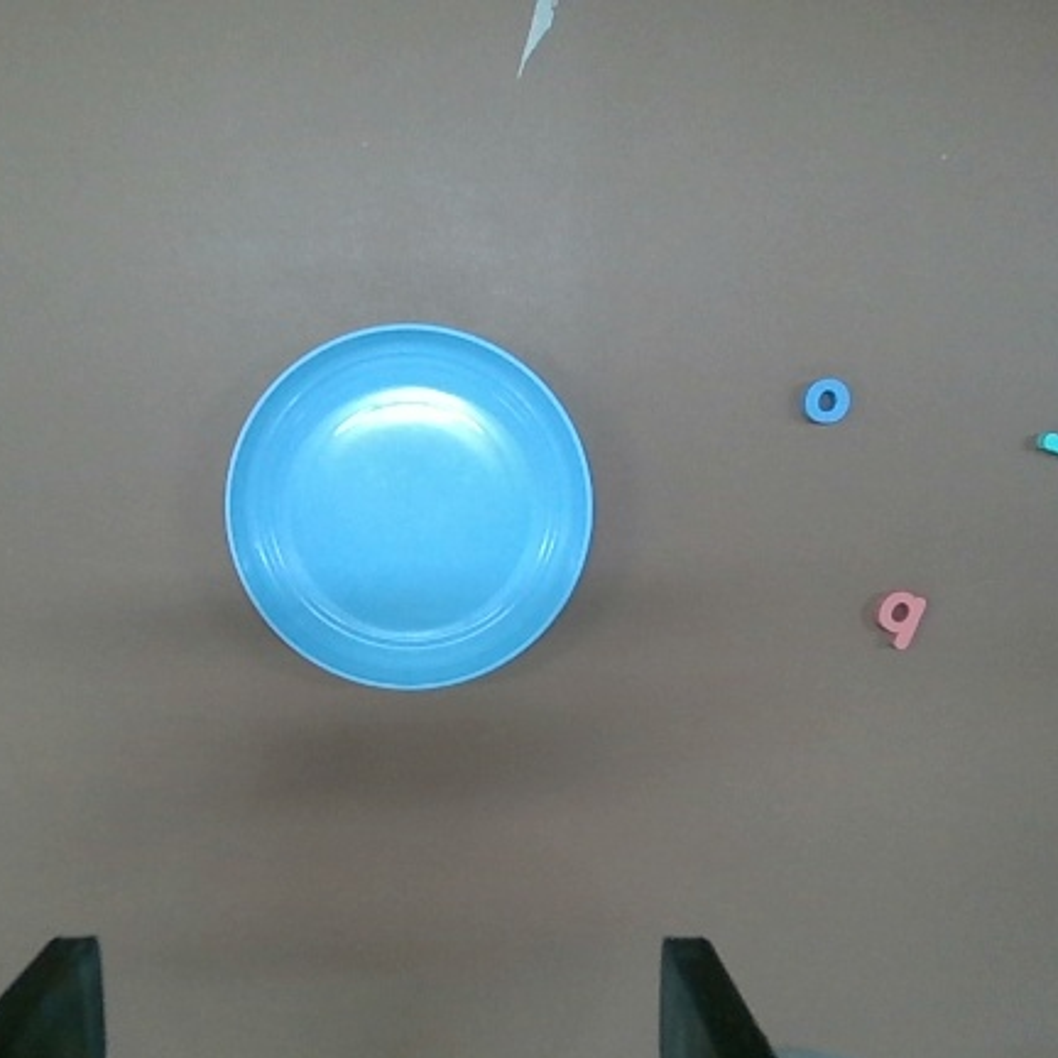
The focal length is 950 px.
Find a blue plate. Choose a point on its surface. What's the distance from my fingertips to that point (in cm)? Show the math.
Where the fingertips would meet: at (384, 957), depth ≈ 16.4 cm
Blue plate: at (412, 495), depth ≈ 52.7 cm
Forward = object depth - fingertip depth = 52.7 - 16.4 = 36.3 cm
Right of the fingertips ≈ -0.7 cm
Down from the fingertips ≈ -11.9 cm
Distance = √(forward² + right² + down²) = √(36.3² + (-0.7)² + (-11.9)²) = 38.2 cm
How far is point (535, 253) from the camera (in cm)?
51.1
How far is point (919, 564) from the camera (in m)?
0.548
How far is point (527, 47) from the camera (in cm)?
49.0
